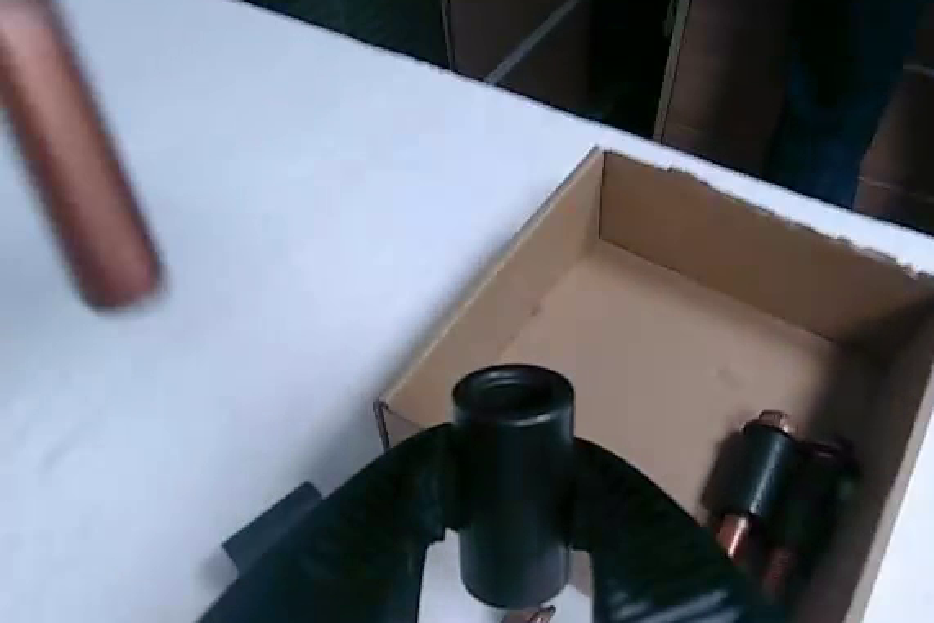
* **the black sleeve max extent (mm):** 46
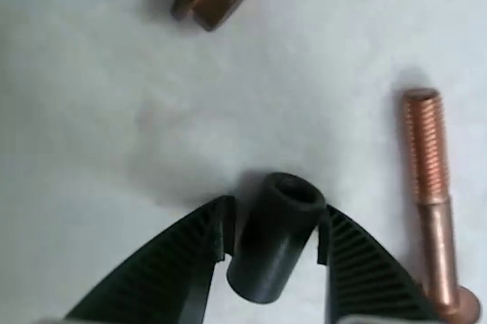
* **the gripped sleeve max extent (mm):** 42
